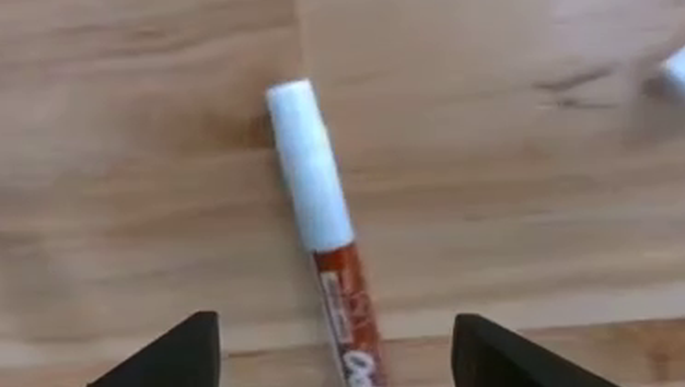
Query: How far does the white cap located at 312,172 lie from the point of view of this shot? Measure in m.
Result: Close to 0.115 m.
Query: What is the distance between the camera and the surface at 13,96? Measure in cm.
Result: About 11.5 cm from the camera.
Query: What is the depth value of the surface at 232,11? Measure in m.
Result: Roughly 0.113 m.
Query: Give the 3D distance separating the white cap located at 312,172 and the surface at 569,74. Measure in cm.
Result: That's roughly 5.2 cm.
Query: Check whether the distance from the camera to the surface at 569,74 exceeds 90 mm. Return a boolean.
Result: True
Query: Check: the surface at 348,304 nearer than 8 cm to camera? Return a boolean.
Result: False
